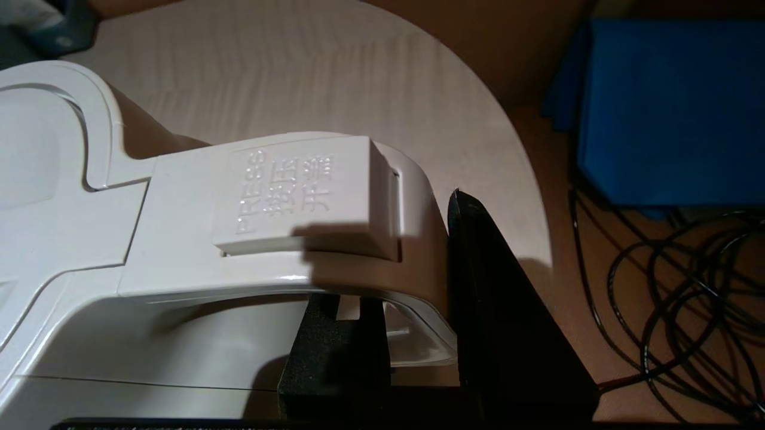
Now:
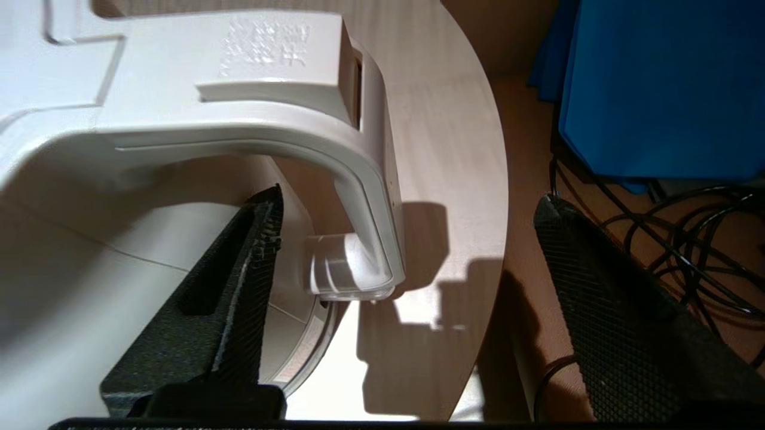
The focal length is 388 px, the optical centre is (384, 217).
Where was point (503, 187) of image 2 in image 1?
[545, 250]
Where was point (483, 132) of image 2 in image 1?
[522, 196]
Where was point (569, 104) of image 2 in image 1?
[587, 141]
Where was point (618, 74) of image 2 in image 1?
[633, 111]
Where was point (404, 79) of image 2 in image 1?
[442, 146]
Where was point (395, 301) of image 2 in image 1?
hidden
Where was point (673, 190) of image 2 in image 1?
[693, 216]
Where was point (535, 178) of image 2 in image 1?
[555, 209]
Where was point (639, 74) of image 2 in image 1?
[653, 110]
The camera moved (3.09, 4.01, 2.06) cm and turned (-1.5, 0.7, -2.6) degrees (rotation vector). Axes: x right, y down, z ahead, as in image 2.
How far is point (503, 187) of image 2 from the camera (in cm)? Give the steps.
Match in image 1: (545, 250)
Lens distortion: small
Corrected for the turn = (545, 250) rotated by (1.5, -0.7, 2.6) degrees = (538, 247)
Shift in y = 247 - 187 = 60 px
Pixels from centre = 247 - 217 = 30 px
Depth = (focal length * move down - pixels from centre * move ahead) / shift = (388 * 4.01 - 30 * 2.06) / 60 = (1555.88 - 61.8) / 60 = 1494.08 / 60 = 24.9 cm
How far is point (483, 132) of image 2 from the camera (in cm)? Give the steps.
Match in image 1: (522, 196)
Lens distortion: small
Corrected for the turn = (522, 196) rotated by (1.5, -0.7, 2.6) degrees = (518, 192)
Shift in y = 192 - 132 = 60 px
Pixels from centre = 192 - 217 = -25 px
Depth = (focal length * move down - pixels from centre * move ahead) / shift = (388 * 4.01 - (-25) * 2.06) / 60 = (1555.88 - (-51.5)) / 60 = 1607.38 / 60 = 26.8 cm
